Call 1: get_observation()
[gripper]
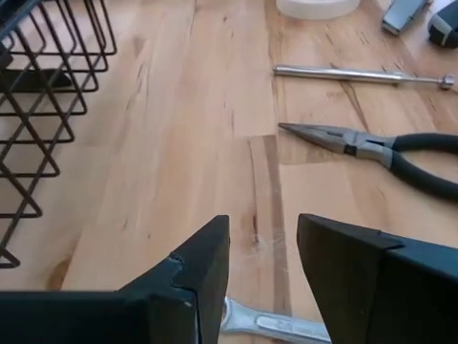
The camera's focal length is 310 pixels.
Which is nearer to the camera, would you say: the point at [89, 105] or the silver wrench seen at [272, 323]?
The silver wrench seen at [272, 323].

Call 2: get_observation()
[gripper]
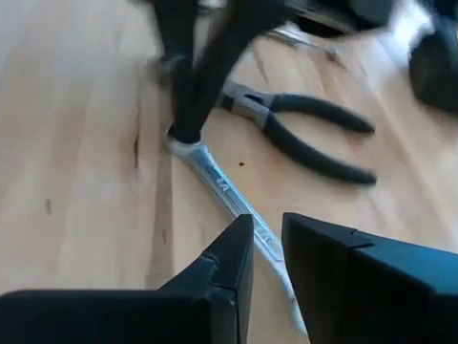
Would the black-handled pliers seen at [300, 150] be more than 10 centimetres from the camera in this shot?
Yes.

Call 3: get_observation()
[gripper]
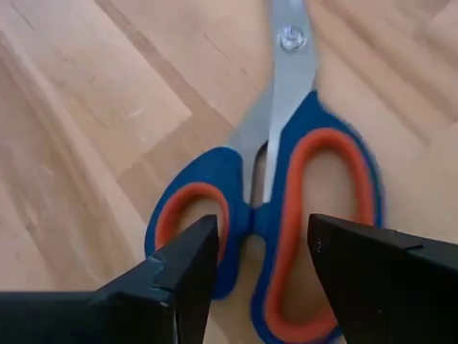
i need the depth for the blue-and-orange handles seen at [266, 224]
10 centimetres.

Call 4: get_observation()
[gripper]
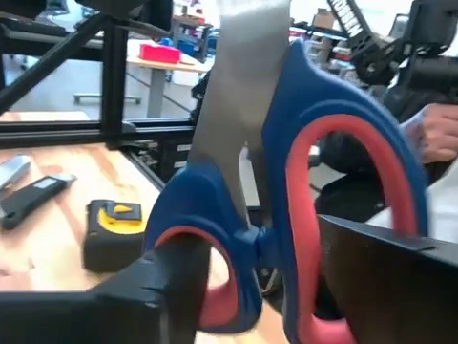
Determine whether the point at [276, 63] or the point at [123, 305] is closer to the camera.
The point at [123, 305].

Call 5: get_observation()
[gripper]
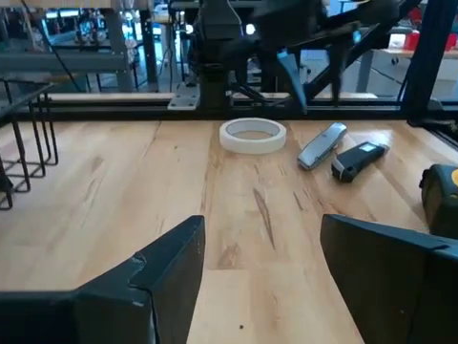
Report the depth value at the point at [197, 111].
54 centimetres.

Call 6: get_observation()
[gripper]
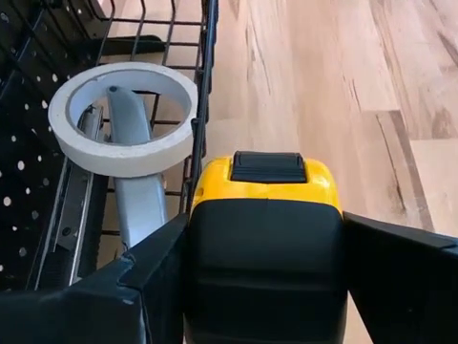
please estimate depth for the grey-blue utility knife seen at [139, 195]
17 centimetres.

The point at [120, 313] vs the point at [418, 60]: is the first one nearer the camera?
Yes.

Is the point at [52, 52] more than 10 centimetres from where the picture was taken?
Yes.

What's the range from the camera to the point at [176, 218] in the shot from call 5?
31 centimetres.

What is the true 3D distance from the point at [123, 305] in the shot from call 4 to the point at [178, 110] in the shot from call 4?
343 centimetres.

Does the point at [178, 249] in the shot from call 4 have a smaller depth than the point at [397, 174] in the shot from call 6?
Yes.

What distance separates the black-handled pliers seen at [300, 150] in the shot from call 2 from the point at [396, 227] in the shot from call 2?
7 centimetres.

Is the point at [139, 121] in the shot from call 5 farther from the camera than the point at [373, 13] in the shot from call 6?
Yes.

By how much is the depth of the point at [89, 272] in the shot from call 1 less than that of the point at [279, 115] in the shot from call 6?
6 centimetres.

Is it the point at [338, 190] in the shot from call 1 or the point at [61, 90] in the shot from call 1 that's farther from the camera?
The point at [61, 90] in the shot from call 1.

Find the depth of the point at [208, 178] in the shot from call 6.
10 centimetres.

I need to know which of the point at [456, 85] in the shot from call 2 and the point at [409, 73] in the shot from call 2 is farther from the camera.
The point at [409, 73] in the shot from call 2.

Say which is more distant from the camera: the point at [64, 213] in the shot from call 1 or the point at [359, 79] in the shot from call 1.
The point at [359, 79] in the shot from call 1.

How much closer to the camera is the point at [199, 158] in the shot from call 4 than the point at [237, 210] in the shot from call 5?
22 centimetres.

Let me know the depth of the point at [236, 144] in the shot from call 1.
23 centimetres.

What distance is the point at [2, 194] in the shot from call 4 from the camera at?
39 centimetres.

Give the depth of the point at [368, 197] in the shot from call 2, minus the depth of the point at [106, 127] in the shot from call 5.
-34 centimetres.

